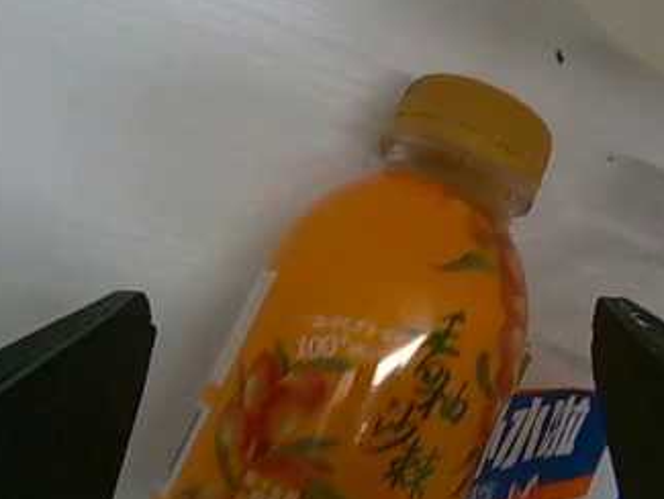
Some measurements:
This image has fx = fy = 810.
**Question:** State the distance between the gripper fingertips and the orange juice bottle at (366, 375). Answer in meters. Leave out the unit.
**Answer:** 0.013

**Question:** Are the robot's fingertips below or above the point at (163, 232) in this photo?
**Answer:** below

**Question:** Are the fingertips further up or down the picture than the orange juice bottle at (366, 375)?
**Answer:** up

